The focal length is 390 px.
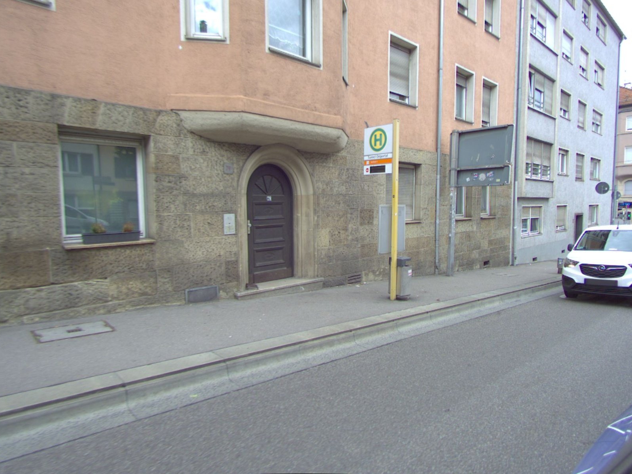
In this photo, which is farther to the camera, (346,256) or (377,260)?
(377,260)

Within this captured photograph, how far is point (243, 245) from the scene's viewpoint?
22.7 feet

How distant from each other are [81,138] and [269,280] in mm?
3968

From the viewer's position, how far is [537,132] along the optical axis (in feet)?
53.0

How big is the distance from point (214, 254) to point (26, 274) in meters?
2.59

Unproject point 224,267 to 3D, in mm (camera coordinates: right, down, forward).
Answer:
(-1569, 498, 6722)

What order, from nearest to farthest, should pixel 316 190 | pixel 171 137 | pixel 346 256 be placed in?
1. pixel 171 137
2. pixel 316 190
3. pixel 346 256

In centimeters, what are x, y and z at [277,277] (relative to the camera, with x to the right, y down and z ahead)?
(-79, 78, 793)

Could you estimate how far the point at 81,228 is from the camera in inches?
218

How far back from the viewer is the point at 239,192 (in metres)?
6.80

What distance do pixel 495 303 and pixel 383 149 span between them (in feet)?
13.1

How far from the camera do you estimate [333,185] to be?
332 inches

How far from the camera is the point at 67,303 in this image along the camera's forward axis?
16.8 ft

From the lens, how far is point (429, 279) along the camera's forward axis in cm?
1034

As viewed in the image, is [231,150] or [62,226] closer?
[62,226]

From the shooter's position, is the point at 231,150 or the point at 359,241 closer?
the point at 231,150

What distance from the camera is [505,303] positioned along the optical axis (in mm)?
8528

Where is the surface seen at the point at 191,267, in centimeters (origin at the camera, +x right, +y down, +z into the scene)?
(-202, 47, 631)

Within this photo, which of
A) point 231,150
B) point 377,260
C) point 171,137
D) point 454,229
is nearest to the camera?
point 171,137

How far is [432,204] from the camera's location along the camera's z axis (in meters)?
11.3

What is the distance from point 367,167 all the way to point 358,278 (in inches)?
102

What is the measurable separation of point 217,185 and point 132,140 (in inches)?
56.7

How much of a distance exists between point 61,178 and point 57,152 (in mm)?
342
